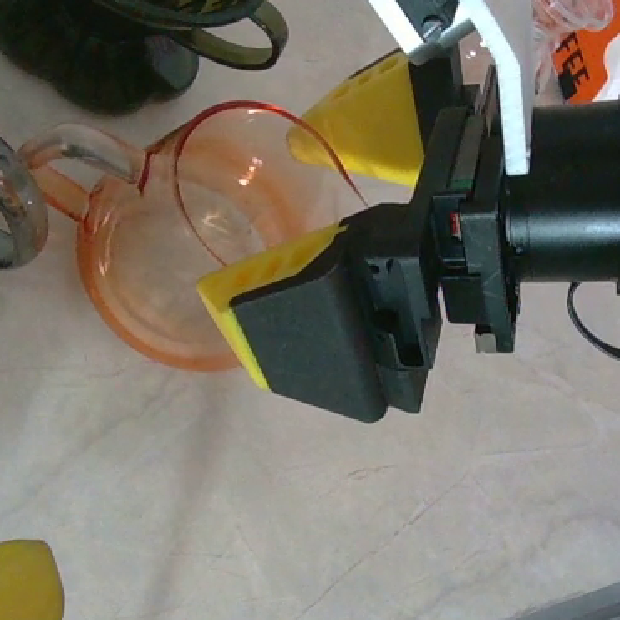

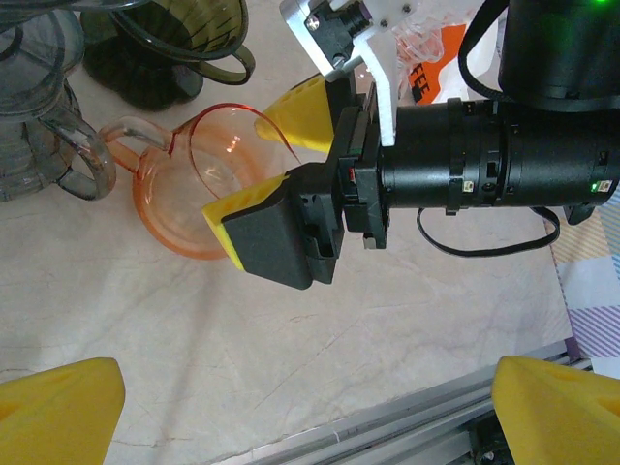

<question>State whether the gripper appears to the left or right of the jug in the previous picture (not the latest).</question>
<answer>right</answer>
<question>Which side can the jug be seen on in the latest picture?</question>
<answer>left</answer>
